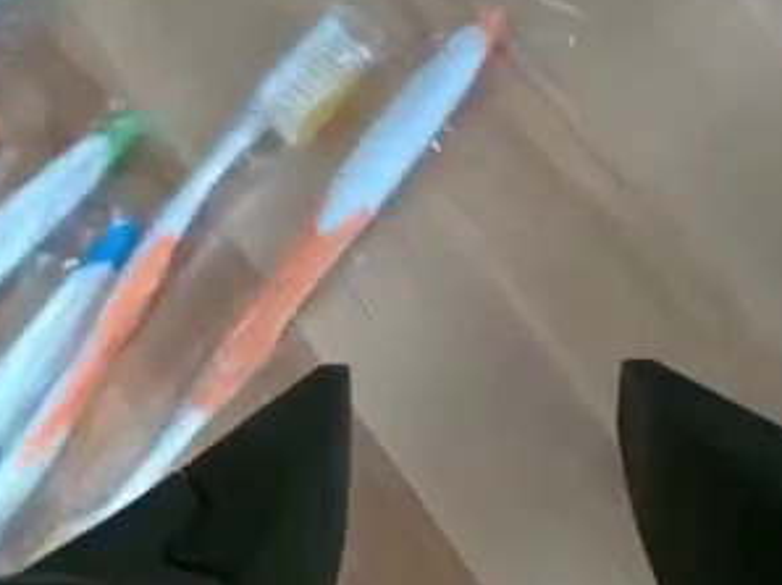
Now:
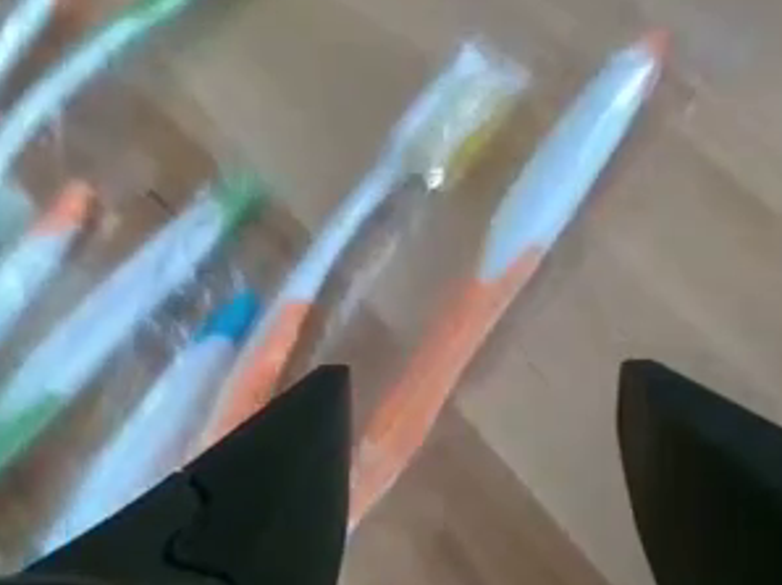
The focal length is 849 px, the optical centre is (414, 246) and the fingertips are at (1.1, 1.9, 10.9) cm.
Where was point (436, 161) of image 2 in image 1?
[293, 122]
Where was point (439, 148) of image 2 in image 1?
[296, 111]
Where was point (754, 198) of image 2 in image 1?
[556, 170]
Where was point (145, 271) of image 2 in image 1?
[40, 200]
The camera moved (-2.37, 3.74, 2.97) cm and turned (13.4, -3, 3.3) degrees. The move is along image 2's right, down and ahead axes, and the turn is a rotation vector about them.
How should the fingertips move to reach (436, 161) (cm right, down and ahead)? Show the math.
Same point in image 1: (293, 122)
Lens distortion: small
With the camera's turn undone = (293, 122) rotated by (-13.4, 3, -3.3) degrees = (338, 328)
Shift in y = 328 - 161 = 167 px
Pixels from centre = 328 - 246 = 82 px
Depth = (focal length · move down - pixels from centre · move ahead) / shift = (849 · 3.74 - 82 · 2.97) / 167 = (3175.26 - 243.54) / 167 = 2931.72 / 167 = 17.6 cm
Right of the camera = (x - centre x) · depth / focal length = (436 - 414) · 17.6 / 849 = 0.5 cm
Down from the camera = (y - centre y) · depth / focal length = (161 - 246) · 17.6 / 849 = -1.8 cm
Offset = (right, down, depth) - fingertips = (0.5, -1.8, 17.6) - (1.1, 1.9, 10.9) = (-0.6, -3.7, 6.7) cm
Between the fingers? no
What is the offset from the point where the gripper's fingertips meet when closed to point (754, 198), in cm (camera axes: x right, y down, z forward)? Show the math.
Same point in image 1: (556, 170)
Lens distortion: small
With the camera's turn undone = (556, 170) rotated by (-13.4, 3, -3.3) degrees = (604, 360)
Shift in y = 360 - 198 = 162 px
Pixels from centre = 360 - 246 = 114 px
Depth = (focal length · move down - pixels from centre · move ahead) / shift = (849 · 3.74 - 114 · 2.97) / 162 = (3175.26 - 338.58) / 162 = 2836.68 / 162 = 17.5 cm
Right of the camera = (x - centre x) · depth / focal length = (754 - 414) · 17.5 / 849 = 7.0 cm
Down from the camera = (y - centre y) · depth / focal length = (198 - 246) · 17.5 / 849 = -1.0 cm
Offset = (right, down, depth) - fingertips = (7.0, -1.0, 17.5) - (1.1, 1.9, 10.9) = (5.9, -2.9, 6.6) cm
Between the fingers? no
